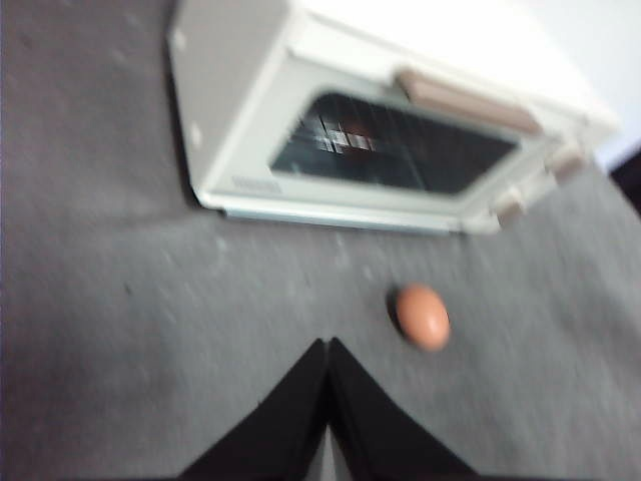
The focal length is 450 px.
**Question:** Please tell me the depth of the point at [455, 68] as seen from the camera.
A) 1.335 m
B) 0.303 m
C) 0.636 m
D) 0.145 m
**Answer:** B

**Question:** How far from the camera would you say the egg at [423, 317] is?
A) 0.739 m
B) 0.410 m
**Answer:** B

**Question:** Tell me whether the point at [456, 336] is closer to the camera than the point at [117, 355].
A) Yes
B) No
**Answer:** B

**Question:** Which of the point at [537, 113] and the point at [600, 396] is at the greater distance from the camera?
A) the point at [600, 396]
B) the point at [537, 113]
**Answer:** A

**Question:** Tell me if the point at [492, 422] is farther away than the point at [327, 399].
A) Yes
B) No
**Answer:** A

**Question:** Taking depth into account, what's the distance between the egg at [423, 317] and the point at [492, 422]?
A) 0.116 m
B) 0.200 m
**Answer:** A

